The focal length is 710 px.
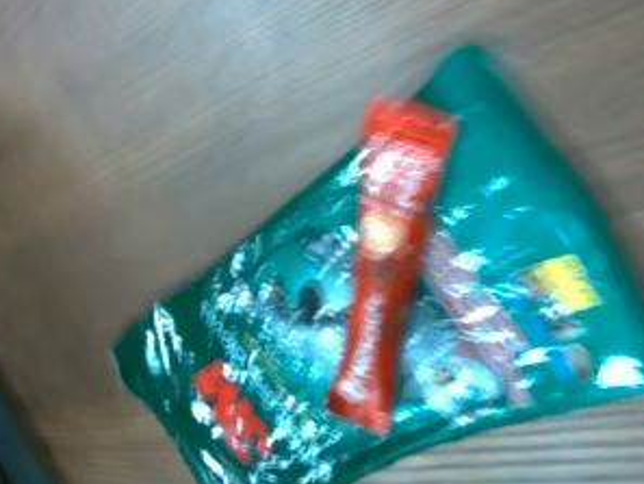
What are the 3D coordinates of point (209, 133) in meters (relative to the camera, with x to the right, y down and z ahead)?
(-0.052, -0.050, 0.336)

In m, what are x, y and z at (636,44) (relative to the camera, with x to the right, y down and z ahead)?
(0.099, -0.062, 0.221)

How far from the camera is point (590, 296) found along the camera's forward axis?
24.4 centimetres

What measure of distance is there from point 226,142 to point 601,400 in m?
0.198

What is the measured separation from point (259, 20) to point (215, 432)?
0.220 meters

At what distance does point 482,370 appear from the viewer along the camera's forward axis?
11.13 inches

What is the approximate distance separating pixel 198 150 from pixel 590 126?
7.23 inches

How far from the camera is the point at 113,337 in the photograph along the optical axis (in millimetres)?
442

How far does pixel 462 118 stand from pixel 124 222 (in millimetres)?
218

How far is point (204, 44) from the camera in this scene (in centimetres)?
31.8

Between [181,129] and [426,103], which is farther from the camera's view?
[181,129]

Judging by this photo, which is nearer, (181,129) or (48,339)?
(181,129)

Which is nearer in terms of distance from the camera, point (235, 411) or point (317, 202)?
point (317, 202)

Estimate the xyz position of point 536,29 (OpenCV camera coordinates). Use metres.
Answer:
(0.072, -0.071, 0.237)

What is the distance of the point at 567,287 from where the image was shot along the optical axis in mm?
248

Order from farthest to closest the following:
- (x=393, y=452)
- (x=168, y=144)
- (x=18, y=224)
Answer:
(x=18, y=224)
(x=168, y=144)
(x=393, y=452)

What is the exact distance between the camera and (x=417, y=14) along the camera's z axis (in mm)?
259

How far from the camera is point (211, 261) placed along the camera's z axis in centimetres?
36.8

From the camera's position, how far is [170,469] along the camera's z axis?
467 mm

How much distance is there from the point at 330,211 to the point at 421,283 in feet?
0.159

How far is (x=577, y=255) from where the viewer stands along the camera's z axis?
0.791 feet

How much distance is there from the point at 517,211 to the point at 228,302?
0.160 m

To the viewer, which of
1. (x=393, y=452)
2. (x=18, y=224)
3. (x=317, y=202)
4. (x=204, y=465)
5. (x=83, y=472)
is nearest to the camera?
(x=317, y=202)
